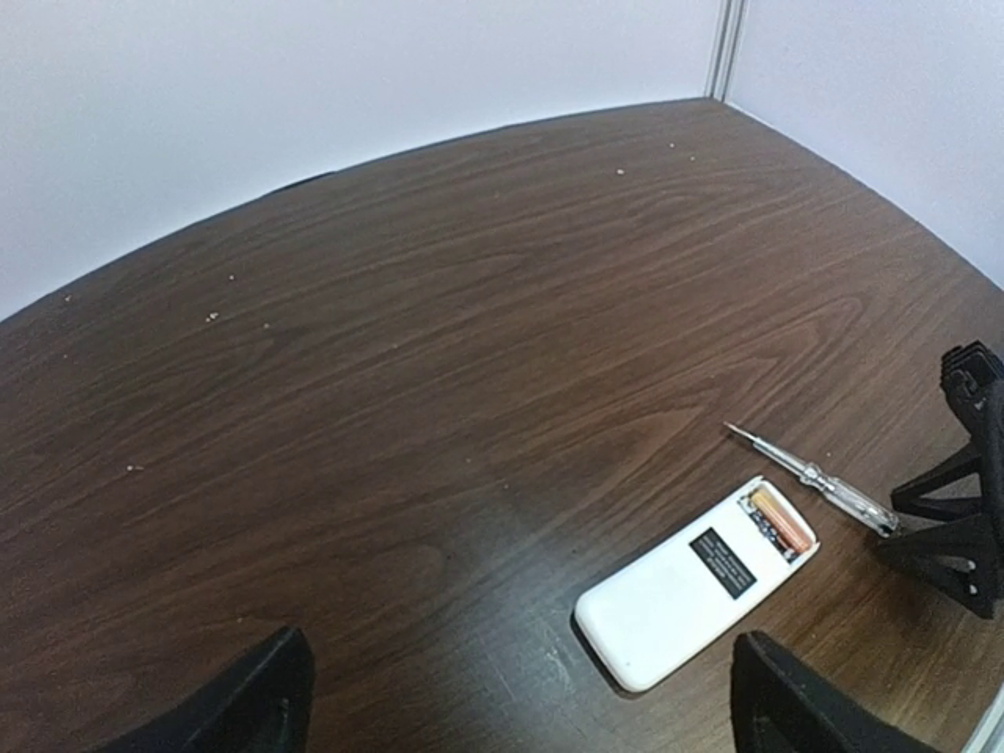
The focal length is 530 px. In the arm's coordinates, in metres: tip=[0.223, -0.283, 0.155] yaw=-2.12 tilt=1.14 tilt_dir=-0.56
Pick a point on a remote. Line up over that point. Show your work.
Remote: at (691, 589)
Going straight down, the gripper lands at: (514, 724)
Gap right in the image ≈ 0.083 m
Gap up in the image ≈ 0.058 m
Image right, in the arm's axes = (cos(yaw), sin(yaw)) = (cos(-2.12), sin(-2.12)) = (-0.522, -0.853)
Image up, in the arm's axes = (-sin(yaw), cos(yaw)) = (0.853, -0.522)
Move = gap right · image right + gap up · image up = 0.083 · (-0.522, -0.853) + 0.058 · (0.853, -0.522) = (0.006, -0.101) m
New position = tip + move = (0.223, -0.283) + (0.006, -0.101) = (0.229, -0.384) m
Distance to move = √(0.006² + (-0.101)²) = 0.101 m
Lined up before moving (within 0.02 m)? 0.101 ≥ 0.02, so no
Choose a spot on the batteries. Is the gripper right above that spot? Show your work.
Batteries: at (780, 523)
Going straight down, the gripper lands at: (514, 724)
Gap right in the image ≈ 0.142 m
Gap up in the image ≈ 0.092 m
Image right, in the arm's axes = (cos(yaw), sin(yaw)) = (cos(-2.12), sin(-2.12)) = (-0.522, -0.853)
Image up, in the arm's axes = (-sin(yaw), cos(yaw)) = (0.853, -0.522)
Move = gap right · image right + gap up · image up = 0.142 · (-0.522, -0.853) + 0.092 · (0.853, -0.522) = (0.004, -0.169) m
New position = tip + move = (0.223, -0.283) + (0.004, -0.169) = (0.227, -0.452) m
Distance to move = √(0.004² + (-0.169)²) = 0.169 m
Lined up (within 0.02 m)? 0.169 ≥ 0.02, so no
